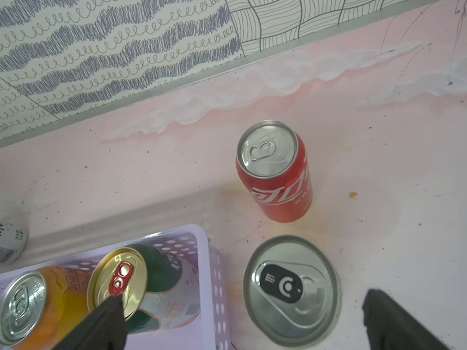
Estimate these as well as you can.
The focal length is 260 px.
fingertip-to-red can located at (273, 158) distance (mm): 139
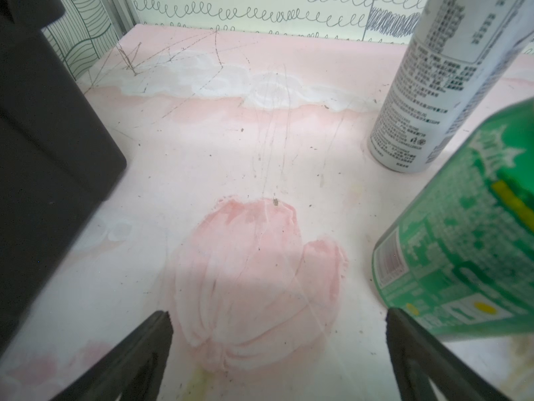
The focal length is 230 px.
fingertip-to-dark green can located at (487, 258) distance (mm): 77
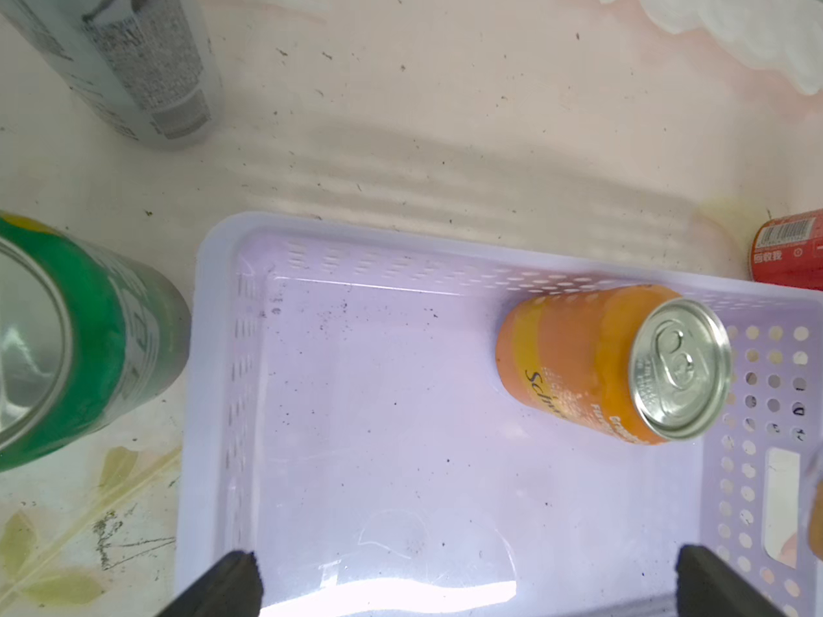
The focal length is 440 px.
fingertip-to-orange can located at (619, 360) distance (mm): 102
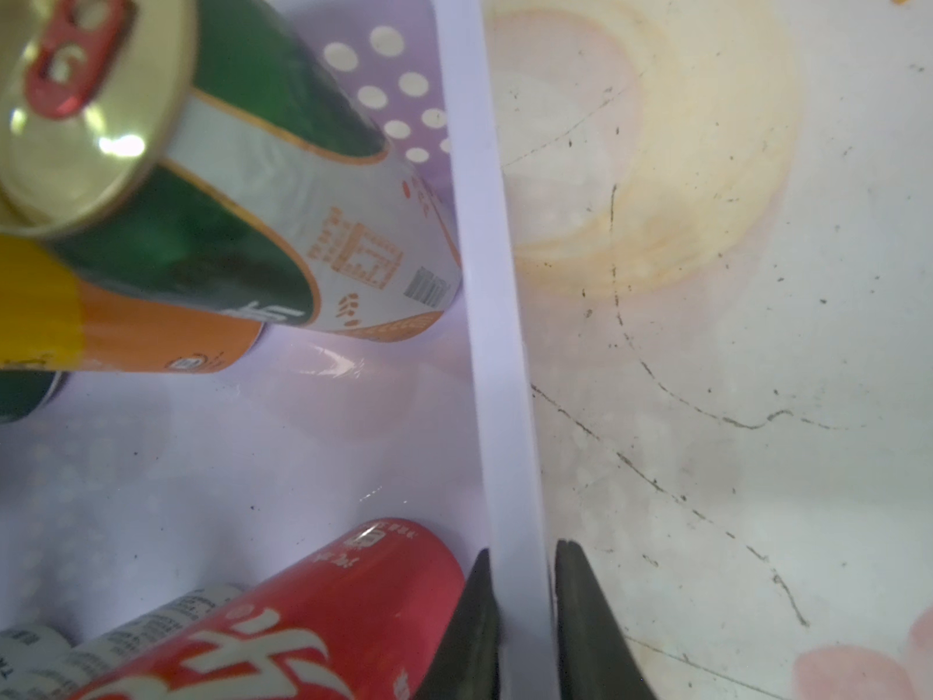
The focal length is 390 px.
fingertip-to-red can located at (335, 633) distance (mm): 55
